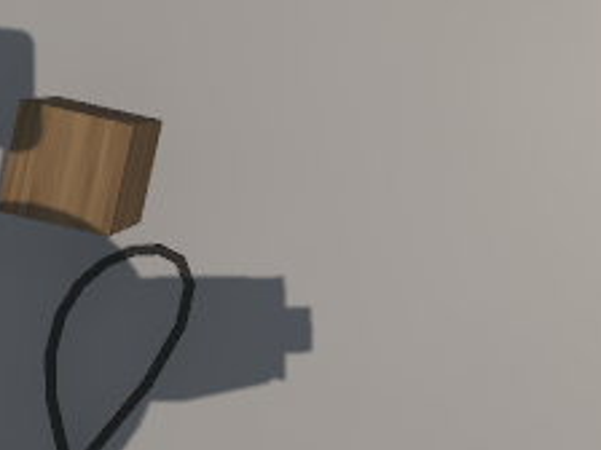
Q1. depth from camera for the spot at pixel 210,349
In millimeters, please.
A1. About 401 mm

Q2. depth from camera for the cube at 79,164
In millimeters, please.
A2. About 368 mm

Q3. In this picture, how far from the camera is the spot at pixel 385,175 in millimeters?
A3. About 387 mm

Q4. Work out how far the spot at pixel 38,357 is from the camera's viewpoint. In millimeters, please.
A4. About 409 mm

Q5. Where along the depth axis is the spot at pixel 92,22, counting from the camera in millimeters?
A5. About 394 mm

